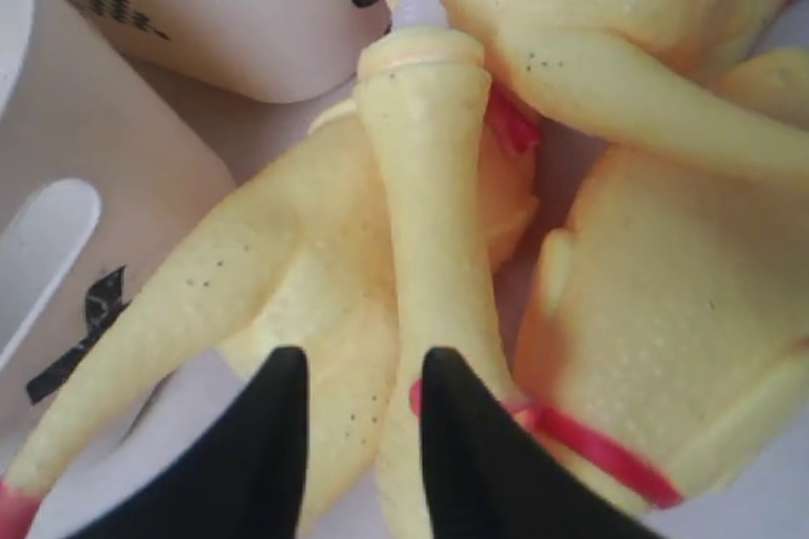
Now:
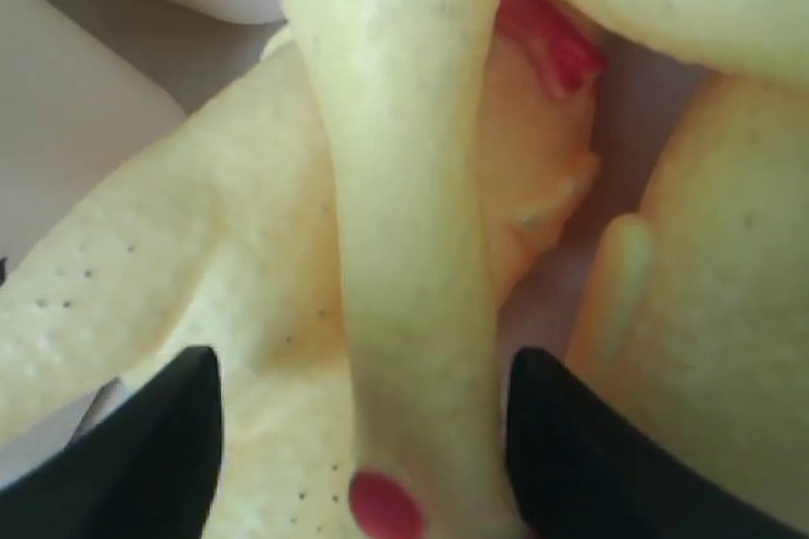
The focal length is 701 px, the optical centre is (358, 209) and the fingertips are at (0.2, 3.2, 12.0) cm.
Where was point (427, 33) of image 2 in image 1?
[457, 118]
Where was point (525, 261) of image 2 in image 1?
[493, 266]
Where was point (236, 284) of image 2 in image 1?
[310, 274]
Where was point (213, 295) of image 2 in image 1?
[295, 281]
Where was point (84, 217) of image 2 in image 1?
[213, 228]
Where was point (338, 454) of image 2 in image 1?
[377, 388]
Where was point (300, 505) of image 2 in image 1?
[351, 424]
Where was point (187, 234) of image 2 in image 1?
[281, 240]
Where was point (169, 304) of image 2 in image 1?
[268, 286]
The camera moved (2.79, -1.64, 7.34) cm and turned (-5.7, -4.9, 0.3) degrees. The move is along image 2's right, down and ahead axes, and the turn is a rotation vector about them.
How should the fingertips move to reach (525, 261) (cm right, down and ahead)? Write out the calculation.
Match in image 1: (493, 266)
Lens distortion: small
Corrected for the turn = (493, 266) rotated by (5.7, 4.9, -0.3) degrees = (556, 196)
Disparity in y = 196 − 261 = -65 px
Pixels from centre = 196 − 209 = -13 px
Depth = (focal length × move down − pixels from centre × move ahead) ÷ disparity = (701 × (-1.64) − (-13) × 7.34) ÷ (-65) = (-1149.64 − (-95.42)) ÷ (-65) = -1054.22 ÷ (-65) = 16.2 cm
Right of the camera = (x − centre x) × depth ÷ focal length = (525 − 358) × 16.2 ÷ 701 = 3.9 cm
Down from the camera = (y − centre y) × depth ÷ focal length = (261 − 209) × 16.2 ÷ 701 = 1.2 cm
From the fingertips = (right, down, depth) − fingertips = (3.9, 1.2, 16.2) − (0.2, 3.2, 12.0) = (3.7, -2.0, 4.2) cm
Between the fingers? no
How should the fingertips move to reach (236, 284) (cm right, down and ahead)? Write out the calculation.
Match in image 1: (310, 274)
Lens distortion: small
Corrected for the turn = (310, 274) rotated by (5.7, 4.9, -0.3) degrees = (370, 204)
Disparity in x = 370 − 236 = 134 px
Pixels from centre = 370 − 358 = 12 px
Depth = (focal length × move right − pixels from centre × move ahead) ÷ disparity = (701 × 2.79 − 12 × 7.34) ÷ 134 = (1955.79 − 88.08) ÷ 134 = 1867.71 ÷ 134 = 13.9 cm
Right of the camera = (x − centre x) × depth ÷ focal length = (236 − 358) × 13.9 ÷ 701 = -2.4 cm
Down from the camera = (y − centre y) × depth ÷ focal length = (284 − 209) × 13.9 ÷ 701 = 1.5 cm
From the fingertips = (right, down, depth) − fingertips = (-2.4, 1.5, 13.9) − (0.2, 3.2, 12.0) = (-2.6, -1.7, 1.9) cm
Between the fingers? no
